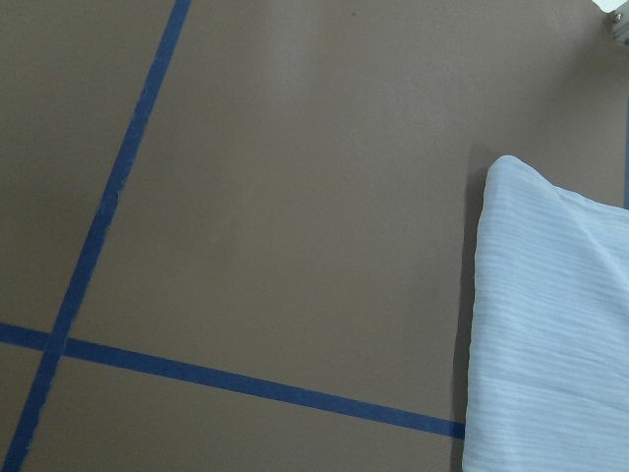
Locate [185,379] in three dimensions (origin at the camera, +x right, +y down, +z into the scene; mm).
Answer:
(-75, 81, 263)

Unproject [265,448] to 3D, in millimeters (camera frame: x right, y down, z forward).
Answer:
(-29, 123, 268)

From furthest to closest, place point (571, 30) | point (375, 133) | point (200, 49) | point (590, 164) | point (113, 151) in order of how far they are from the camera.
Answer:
1. point (571, 30)
2. point (590, 164)
3. point (375, 133)
4. point (200, 49)
5. point (113, 151)

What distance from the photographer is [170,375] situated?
10.27 inches

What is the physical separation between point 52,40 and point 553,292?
0.387 meters

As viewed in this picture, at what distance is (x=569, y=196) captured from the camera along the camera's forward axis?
0.375 metres

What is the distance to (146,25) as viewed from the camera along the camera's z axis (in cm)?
30.4

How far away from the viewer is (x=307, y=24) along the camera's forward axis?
13.42 inches

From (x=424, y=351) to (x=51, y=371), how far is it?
0.738 ft

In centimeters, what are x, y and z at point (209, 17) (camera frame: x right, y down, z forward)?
(-7.3, -15.4, 31.9)

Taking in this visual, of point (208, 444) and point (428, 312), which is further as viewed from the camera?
point (428, 312)

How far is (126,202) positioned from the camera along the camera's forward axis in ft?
0.904

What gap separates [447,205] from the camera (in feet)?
1.119

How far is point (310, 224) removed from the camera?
1.003ft

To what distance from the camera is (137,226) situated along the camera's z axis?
27.4 centimetres

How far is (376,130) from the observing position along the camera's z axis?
0.337 m

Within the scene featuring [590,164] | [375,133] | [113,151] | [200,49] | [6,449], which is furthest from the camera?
[590,164]

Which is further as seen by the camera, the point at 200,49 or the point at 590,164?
the point at 590,164

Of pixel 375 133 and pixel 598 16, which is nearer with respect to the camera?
pixel 375 133

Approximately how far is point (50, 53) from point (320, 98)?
17.5 cm

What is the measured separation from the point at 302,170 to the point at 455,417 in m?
0.196

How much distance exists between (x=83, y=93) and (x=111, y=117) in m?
0.022
